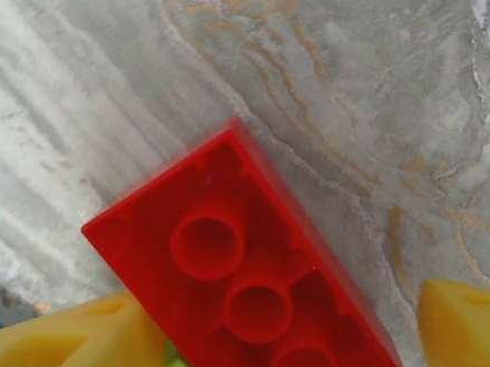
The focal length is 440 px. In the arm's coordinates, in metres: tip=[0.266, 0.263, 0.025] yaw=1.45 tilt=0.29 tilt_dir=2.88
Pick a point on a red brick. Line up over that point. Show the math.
Red brick: at (247, 297)
Where the gripper would land: (292, 302)
Gap right in the picture ≈ -0.009 m
Gap up in the picture ≈ 0.007 m
Picture right, in the arm's axes = (cos(yaw), sin(yaw)) = (cos(1.45), sin(1.45)) = (0.121, 0.993)
Picture up, in the arm's axes = (-sin(yaw), cos(yaw)) = (-0.993, 0.121)
Move = gap right · picture right + gap up · picture up = -0.009 · (0.121, 0.993) + 0.007 · (-0.993, 0.121) = (-0.008, -0.008) m
New position = tip + move = (0.266, 0.263) + (-0.008, -0.008) = (0.258, 0.255) m
Length of the move = √((-0.008)² + (-0.008)²) = 0.011 m
Lined up before moving (within 0.02 m)? 0.011 < 0.02, so yes
